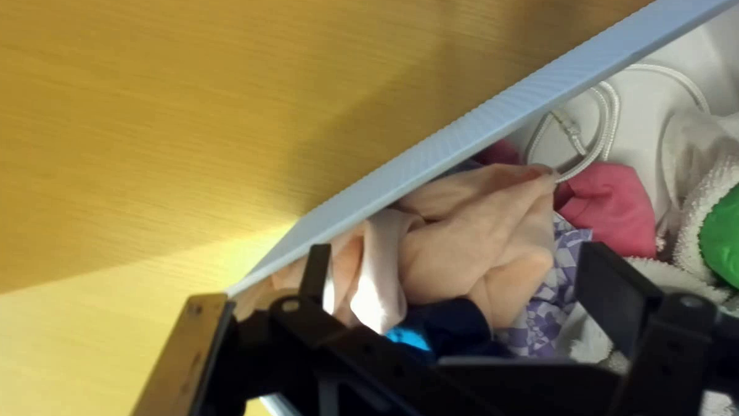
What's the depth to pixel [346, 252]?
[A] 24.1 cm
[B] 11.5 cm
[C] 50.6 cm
[A]
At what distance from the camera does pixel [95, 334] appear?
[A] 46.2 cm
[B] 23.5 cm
[A]
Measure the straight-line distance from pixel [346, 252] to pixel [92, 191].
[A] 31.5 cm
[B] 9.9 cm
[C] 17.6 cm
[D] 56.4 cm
[A]
